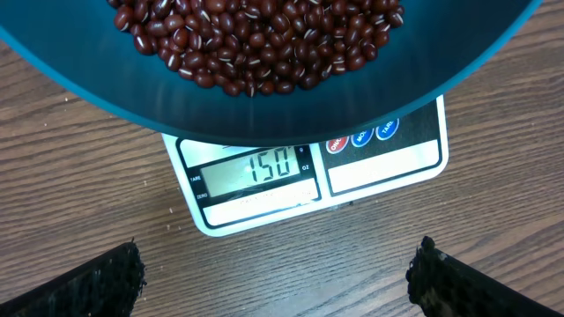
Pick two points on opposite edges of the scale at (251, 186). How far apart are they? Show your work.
Real span ≈ 15.3 cm
Edges: (181, 187), (447, 150)
Span in pixels = √((447 − 181)² + (187 − 150)²) = 269 px
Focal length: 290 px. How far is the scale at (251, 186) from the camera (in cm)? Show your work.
Depth = focal length × real span / span in pixels = 290 × 15.3 / 269 = 16.5 cm
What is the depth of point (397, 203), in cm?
18.5
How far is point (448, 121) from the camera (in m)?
0.179
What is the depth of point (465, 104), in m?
0.178
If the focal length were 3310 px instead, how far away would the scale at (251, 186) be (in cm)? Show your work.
Depth = focal length × real span / span in pixels = 3310 × 15.3 / 269 = 188.3 cm
